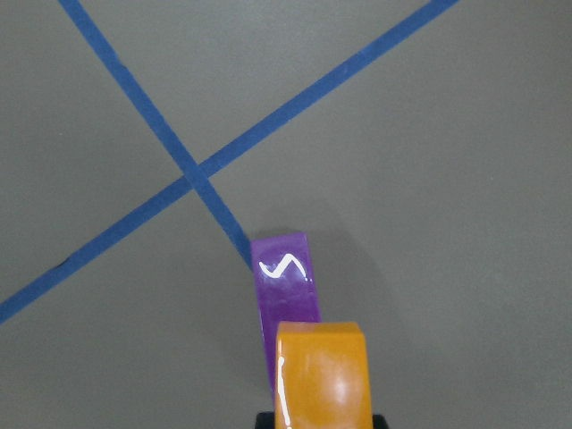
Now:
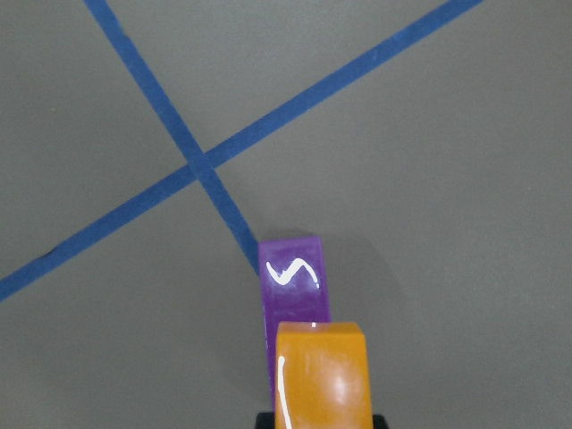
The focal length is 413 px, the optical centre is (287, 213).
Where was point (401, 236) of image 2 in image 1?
[380, 229]
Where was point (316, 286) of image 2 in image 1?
[305, 279]
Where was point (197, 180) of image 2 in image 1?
[193, 190]
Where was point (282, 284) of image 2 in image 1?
[275, 278]
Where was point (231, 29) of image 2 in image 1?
[217, 53]
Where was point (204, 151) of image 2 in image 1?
[198, 163]
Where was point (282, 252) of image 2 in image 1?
[273, 249]
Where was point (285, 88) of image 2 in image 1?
[267, 102]
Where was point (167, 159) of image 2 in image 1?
[165, 172]
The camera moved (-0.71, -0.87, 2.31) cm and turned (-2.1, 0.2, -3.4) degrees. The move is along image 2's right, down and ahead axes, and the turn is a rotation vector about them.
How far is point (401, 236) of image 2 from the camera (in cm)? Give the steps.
Same point in image 1: (380, 229)
Lens distortion: small
Corrected for the turn = (380, 229) rotated by (2.1, -0.2, 3.4) degrees = (378, 219)
Disparity in x = 378 - 401 = -23 px
Pixels from centre = 378 - 287 = 91 px
Depth = (focal length * move right - pixels from centre * move ahead) / disparity = (413 * (-0.71) - 91 * 2.31) / (-23) = (-293.23 - 210.21) / (-23) = -503.44 / (-23) = 21.9 cm
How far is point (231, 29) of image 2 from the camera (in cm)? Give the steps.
Same point in image 1: (217, 53)
Lens distortion: small
Corrected for the turn = (217, 53) rotated by (2.1, -0.2, 3.4) degrees = (225, 31)
Disparity in x = 225 - 231 = -6 px, too small to triangulate
Depth ~ 21.8 cm
